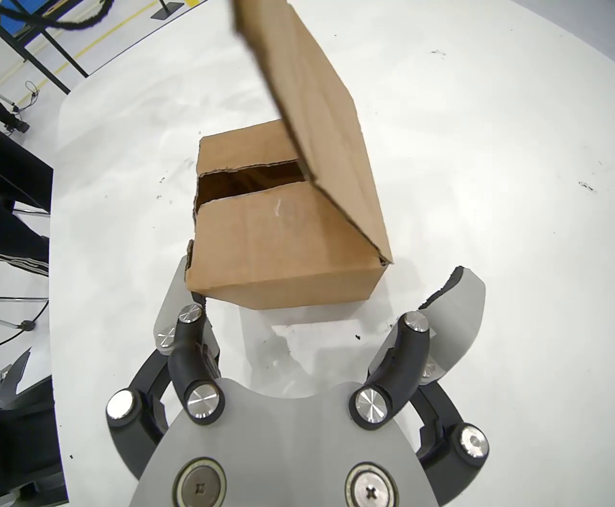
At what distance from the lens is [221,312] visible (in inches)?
6.74

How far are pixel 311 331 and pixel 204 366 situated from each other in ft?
0.303

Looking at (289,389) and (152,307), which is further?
(152,307)

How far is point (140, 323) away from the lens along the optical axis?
184mm

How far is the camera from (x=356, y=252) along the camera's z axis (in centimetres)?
8.6

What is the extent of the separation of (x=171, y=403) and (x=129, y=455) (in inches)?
4.41

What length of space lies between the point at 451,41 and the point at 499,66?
0.057m

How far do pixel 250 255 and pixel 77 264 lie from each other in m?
0.239

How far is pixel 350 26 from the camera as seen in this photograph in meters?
0.257

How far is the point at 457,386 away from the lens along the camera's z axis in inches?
4.88

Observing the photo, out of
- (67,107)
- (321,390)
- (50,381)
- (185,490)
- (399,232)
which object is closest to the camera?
(185,490)

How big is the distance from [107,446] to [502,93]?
41.8 centimetres

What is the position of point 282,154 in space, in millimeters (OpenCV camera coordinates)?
(-8, -43, 110)

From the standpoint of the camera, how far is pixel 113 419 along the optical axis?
0.210ft

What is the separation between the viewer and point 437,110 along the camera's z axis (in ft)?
0.628

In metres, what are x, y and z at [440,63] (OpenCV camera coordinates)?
(0.137, -0.174, 0.209)

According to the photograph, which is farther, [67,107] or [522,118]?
[67,107]

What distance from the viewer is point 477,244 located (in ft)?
0.485

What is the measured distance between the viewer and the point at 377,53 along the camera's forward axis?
23.2 centimetres

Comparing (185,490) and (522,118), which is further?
(522,118)

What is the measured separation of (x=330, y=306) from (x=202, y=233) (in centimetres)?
9.6

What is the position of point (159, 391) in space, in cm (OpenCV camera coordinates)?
(-4.8, 5.1, 7.9)

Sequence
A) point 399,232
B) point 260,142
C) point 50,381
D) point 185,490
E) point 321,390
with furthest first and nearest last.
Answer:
point 50,381 → point 399,232 → point 321,390 → point 260,142 → point 185,490
